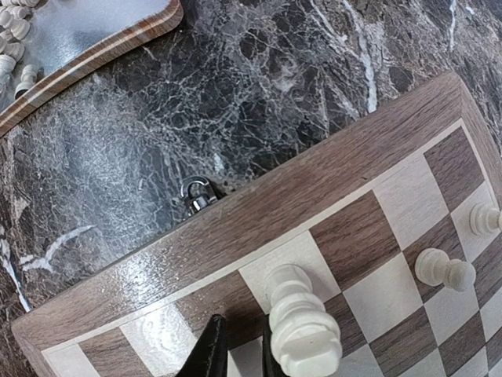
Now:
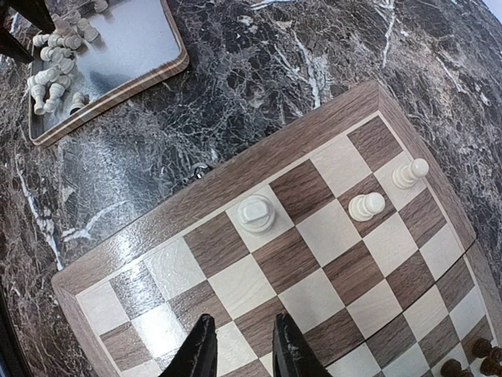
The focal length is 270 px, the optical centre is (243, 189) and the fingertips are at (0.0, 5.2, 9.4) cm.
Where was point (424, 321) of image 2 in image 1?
out of view
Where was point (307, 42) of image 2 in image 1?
[356, 2]
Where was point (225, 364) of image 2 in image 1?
out of view
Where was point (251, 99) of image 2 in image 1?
[277, 77]
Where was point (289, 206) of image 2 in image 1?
[337, 264]
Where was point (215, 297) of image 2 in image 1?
out of view
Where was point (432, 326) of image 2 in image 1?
out of view
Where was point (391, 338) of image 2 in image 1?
out of view
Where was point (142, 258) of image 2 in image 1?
[118, 324]
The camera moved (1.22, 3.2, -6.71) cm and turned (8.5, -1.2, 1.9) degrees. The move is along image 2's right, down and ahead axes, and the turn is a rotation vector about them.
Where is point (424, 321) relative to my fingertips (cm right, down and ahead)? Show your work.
Match in image 1: out of view, so can't triangulate
Depth ≈ 13.7 cm
Right of the camera ≈ 12.1 cm
Down from the camera ≈ 8.8 cm
From the fingertips = (right, down, depth) − fingertips = (12.1, 8.8, 13.7) − (0.0, 5.2, 9.4) = (12.1, 3.6, 4.3) cm
Would closing now pinch that exact spot? no
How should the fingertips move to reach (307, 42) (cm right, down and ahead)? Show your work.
Match in image 1: (356, 2)
Lens distortion: too large to triangulate
Depth ≈ 20.9 cm
Right of the camera ≈ 5.6 cm
Down from the camera ≈ -12.9 cm
From the fingertips = (right, down, depth) − fingertips = (5.6, -12.9, 20.9) − (0.0, 5.2, 9.4) = (5.6, -18.1, 11.5) cm
Would closing now pinch that exact spot? no
